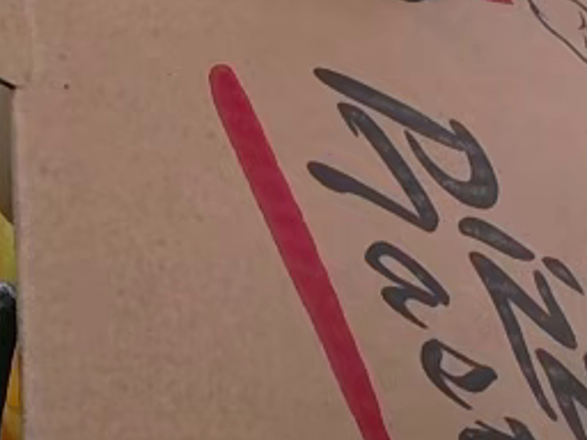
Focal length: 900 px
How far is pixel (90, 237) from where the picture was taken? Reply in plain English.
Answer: The photo places pixel (90, 237) at a depth of 9.5 cm.
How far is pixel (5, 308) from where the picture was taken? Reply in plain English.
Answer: The photo places pixel (5, 308) at a depth of 9.7 cm.
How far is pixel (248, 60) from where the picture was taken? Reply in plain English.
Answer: The photo places pixel (248, 60) at a depth of 12.1 cm.
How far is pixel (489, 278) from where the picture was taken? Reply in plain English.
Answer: The photo places pixel (489, 278) at a depth of 12.8 cm.
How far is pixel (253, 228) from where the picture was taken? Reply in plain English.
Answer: The photo places pixel (253, 228) at a depth of 10.7 cm.
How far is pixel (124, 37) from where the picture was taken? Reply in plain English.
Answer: The photo places pixel (124, 37) at a depth of 11.2 cm.
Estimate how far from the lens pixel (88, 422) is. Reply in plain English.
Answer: Measured from the camera, pixel (88, 422) is 8.4 cm away.
